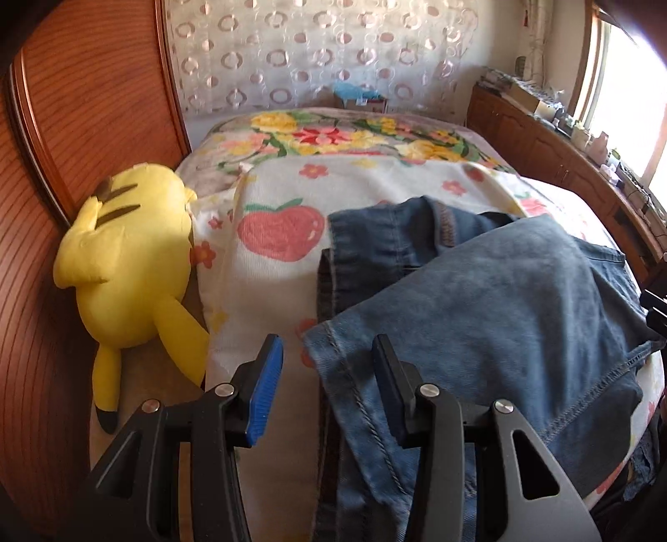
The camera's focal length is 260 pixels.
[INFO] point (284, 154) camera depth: 81.0 cm
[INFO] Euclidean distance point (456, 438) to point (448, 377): 5.7 cm
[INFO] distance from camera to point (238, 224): 22.2 cm
